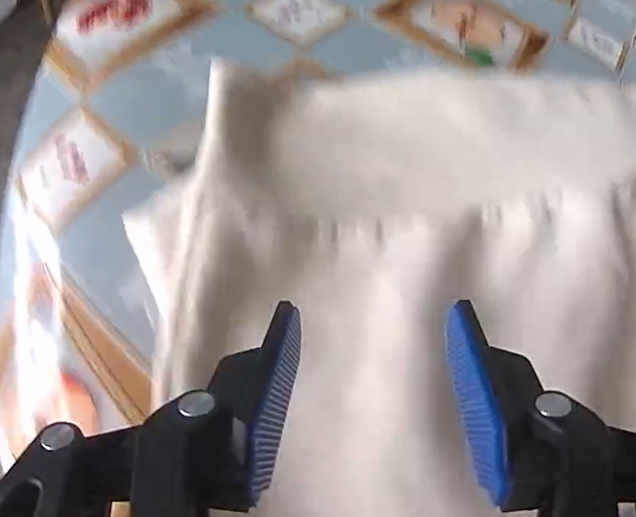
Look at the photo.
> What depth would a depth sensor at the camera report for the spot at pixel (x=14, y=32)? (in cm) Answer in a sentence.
Seen from the camera, the spot at pixel (x=14, y=32) lies at a depth of 90.0 centimetres.
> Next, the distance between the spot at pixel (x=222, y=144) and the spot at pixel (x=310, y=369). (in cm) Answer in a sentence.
Between the spot at pixel (x=222, y=144) and the spot at pixel (x=310, y=369), the distance is 10.1 centimetres.
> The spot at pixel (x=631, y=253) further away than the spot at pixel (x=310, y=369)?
yes
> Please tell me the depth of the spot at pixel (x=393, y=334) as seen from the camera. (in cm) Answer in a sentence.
From the viewpoint of this photo, the spot at pixel (x=393, y=334) is 17.2 centimetres away.
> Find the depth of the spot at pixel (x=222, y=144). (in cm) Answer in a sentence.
The depth of the spot at pixel (x=222, y=144) is 19.7 centimetres.
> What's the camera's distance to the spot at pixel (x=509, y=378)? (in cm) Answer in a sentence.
The picture puts the spot at pixel (x=509, y=378) at a depth of 8.5 centimetres.
